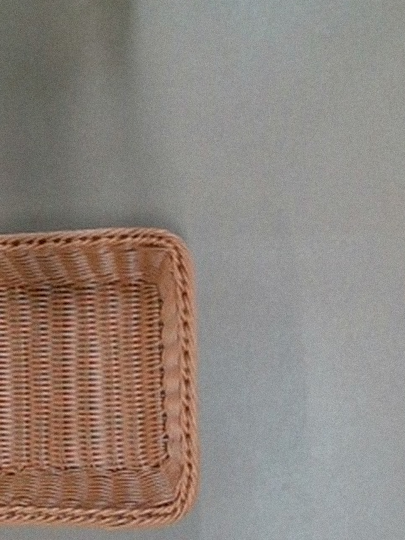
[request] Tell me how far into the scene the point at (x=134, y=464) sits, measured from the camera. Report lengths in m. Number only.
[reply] 0.564
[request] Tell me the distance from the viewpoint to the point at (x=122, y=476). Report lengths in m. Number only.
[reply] 0.557
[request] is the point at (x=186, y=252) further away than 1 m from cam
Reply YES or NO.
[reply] NO
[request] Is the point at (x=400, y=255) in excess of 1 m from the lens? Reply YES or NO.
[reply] NO
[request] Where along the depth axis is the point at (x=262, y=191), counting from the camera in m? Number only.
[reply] 0.600
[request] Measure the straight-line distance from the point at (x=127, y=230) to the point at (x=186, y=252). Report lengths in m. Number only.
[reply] 0.052
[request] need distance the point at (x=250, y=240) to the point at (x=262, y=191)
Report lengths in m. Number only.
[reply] 0.045
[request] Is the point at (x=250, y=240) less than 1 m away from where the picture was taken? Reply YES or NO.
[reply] YES
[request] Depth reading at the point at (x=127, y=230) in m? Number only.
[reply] 0.546
